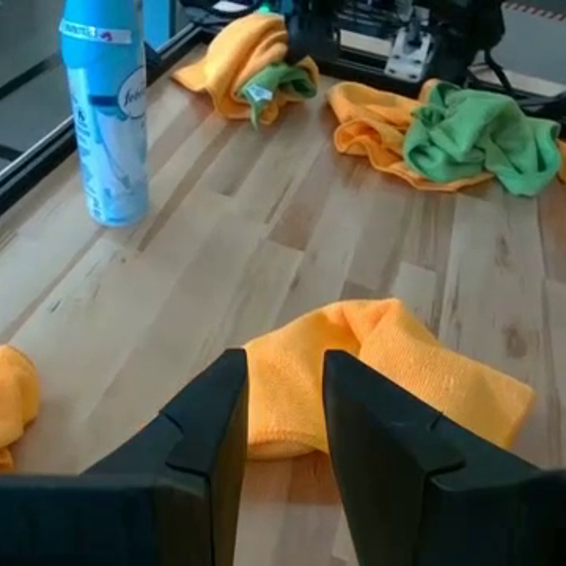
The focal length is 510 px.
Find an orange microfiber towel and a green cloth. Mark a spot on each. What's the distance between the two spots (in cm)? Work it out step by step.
Orange microfiber towel: at (371, 329), depth: about 36.9 cm
Green cloth: at (472, 135), depth: about 53.8 cm
Offset in the image plane: about 24.3 cm
Depth offset = 53.8 - 36.9 = 16.9 cm
Distance = sqrt(offset in the image plane^2 + depth offset^2) = sqrt(24.3^2 + 16.9^2) = 29.6 cm
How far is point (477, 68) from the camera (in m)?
0.74
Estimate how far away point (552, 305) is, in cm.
46.6
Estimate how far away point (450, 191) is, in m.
0.57
